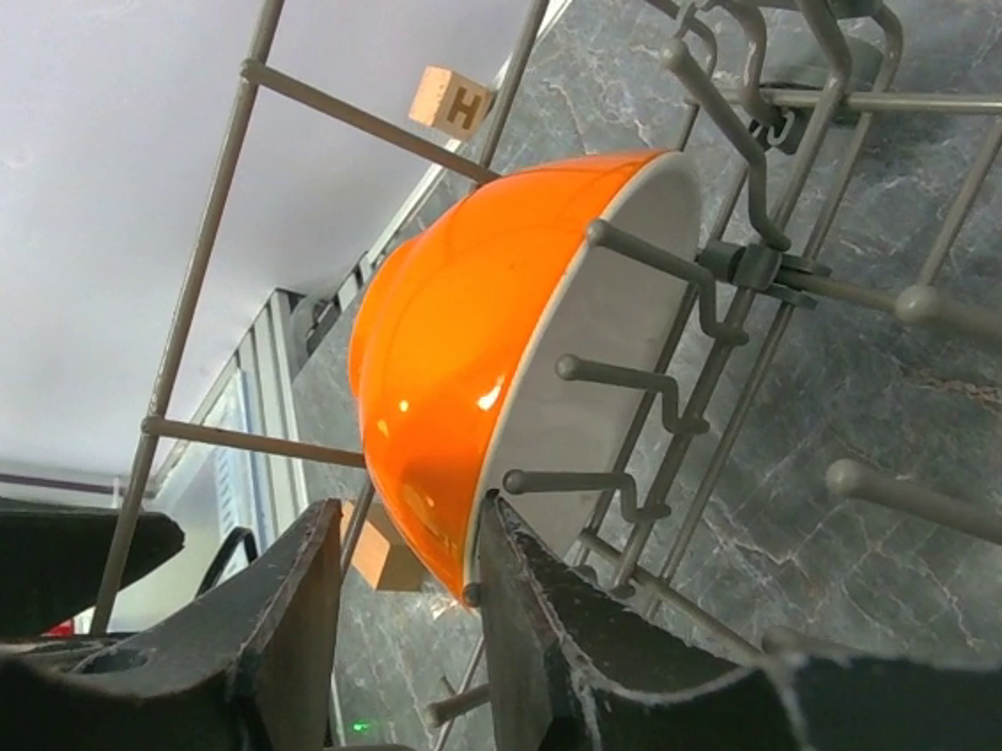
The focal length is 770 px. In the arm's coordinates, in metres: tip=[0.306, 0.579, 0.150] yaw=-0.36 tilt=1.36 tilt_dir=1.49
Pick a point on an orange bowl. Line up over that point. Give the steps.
Orange bowl: pixel (494, 296)
Where the gripper would land: (425, 516)
Gap right in the image ≈ 0.026 m
Gap up in the image ≈ 0.035 m
Image right, in the arm's axes = (cos(yaw), sin(yaw)) = (cos(-0.36), sin(-0.36)) = (0.936, -0.352)
Image up, in the arm's axes = (-sin(yaw), cos(yaw)) = (0.352, 0.936)
Move = gap right * image right + gap up * image up = 0.026 * (0.936, -0.352) + 0.035 * (0.352, 0.936) = (0.037, 0.024) m
Goal = tip + move = (0.306, 0.579) + (0.037, 0.024) = (0.343, 0.603) m
Distance to move = sqrt(0.037^2 + 0.024^2) = 0.044 m
Lined up already (within 0.02 m)? 0.044 >= 0.02, so no
